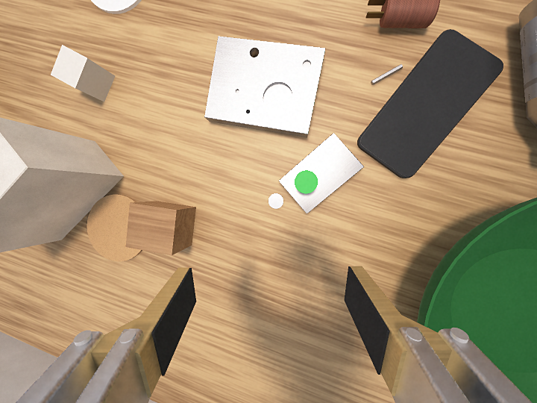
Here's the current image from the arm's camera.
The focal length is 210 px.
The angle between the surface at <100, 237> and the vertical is 90 degrees.
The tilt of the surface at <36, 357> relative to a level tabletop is 90 degrees.
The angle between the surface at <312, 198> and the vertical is 90 degrees.
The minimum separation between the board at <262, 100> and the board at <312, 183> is 16mm.
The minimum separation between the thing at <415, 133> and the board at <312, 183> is 12mm.
